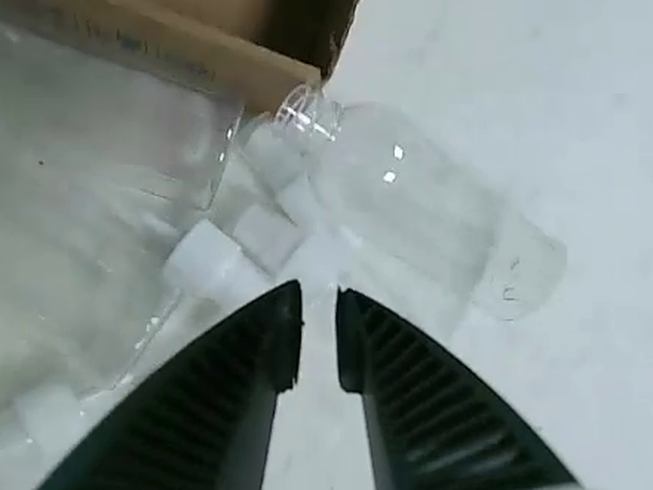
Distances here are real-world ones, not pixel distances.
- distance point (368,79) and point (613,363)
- 15.6 centimetres
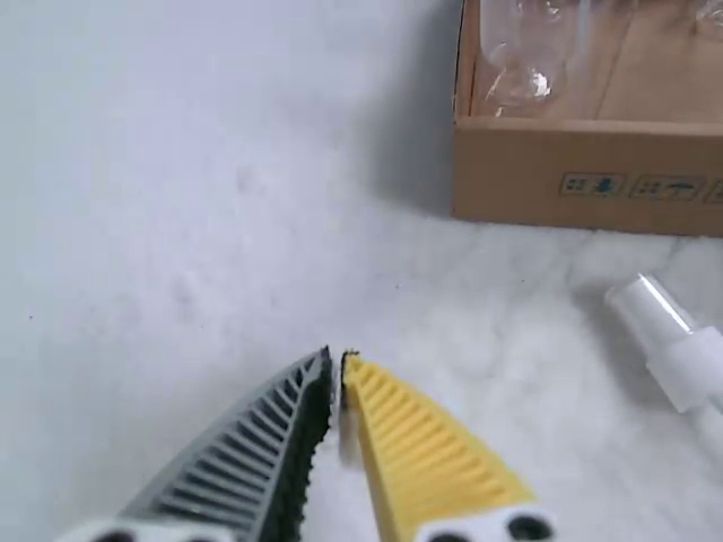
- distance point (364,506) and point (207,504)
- 8.3 centimetres
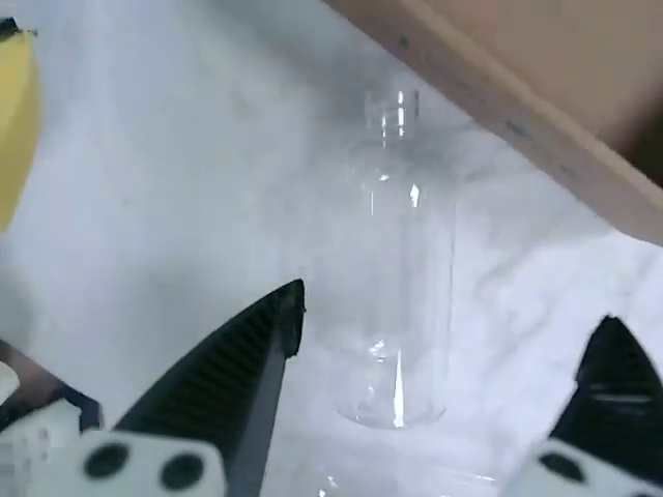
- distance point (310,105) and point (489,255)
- 9.5 centimetres
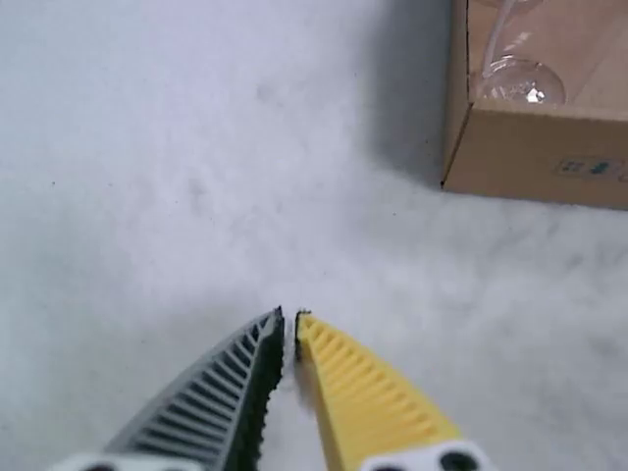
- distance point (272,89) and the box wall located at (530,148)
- 11.5 centimetres
